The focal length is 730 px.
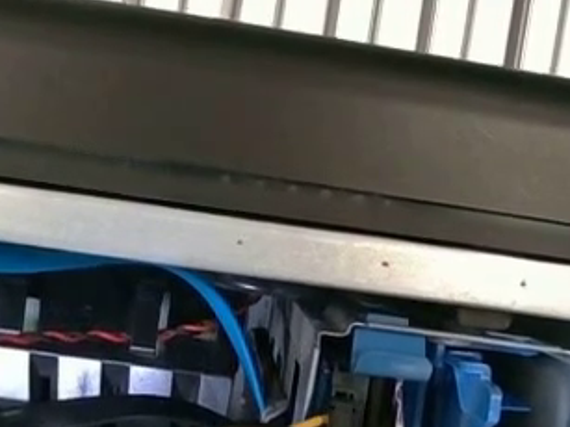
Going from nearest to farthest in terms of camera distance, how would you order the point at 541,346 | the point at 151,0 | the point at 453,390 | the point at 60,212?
1. the point at 60,212
2. the point at 541,346
3. the point at 453,390
4. the point at 151,0

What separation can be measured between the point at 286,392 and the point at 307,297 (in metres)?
0.033

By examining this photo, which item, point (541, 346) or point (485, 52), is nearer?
point (541, 346)

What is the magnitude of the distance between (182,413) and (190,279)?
35mm

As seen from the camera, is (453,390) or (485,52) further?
(485,52)

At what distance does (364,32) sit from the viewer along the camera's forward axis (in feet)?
1.049

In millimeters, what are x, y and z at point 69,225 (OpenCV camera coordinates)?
(-41, 2, 138)

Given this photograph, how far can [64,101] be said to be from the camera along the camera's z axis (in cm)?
13.7

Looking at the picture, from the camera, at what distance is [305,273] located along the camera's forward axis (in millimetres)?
142

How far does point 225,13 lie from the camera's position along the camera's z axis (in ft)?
1.032

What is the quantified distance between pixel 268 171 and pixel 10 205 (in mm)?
49

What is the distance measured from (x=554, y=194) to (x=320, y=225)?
0.152 feet

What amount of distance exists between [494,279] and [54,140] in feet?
0.291

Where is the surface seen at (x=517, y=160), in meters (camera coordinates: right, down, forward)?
(0.045, -0.010, 0.144)

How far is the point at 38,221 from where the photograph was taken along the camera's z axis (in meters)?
0.138

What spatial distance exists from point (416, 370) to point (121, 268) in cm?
9.1

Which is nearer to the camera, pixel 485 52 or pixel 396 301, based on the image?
pixel 396 301

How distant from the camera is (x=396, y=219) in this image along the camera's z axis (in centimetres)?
14.3

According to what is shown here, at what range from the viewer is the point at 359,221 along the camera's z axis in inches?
5.61

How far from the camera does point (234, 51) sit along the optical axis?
0.462 feet

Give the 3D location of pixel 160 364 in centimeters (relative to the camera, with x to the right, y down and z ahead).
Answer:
(-3.6, 4.4, 20.8)

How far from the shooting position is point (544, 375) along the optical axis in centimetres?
19.5

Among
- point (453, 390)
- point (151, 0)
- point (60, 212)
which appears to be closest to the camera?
point (60, 212)
